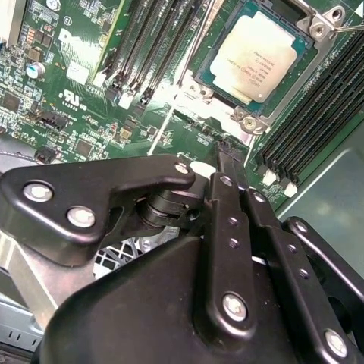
Could you estimate how far the cpu at pixel column 255, row 64 is from the camera?
Answer: 0.182 m
Could you estimate how far the point at column 279, row 189 is from the camera?
Answer: 0.242 m
Could you estimate how far the point at column 89, row 214 is from the camera?
Answer: 0.075 m
Could you estimate how far the point at column 121, row 60 is from the camera?
Answer: 0.192 m
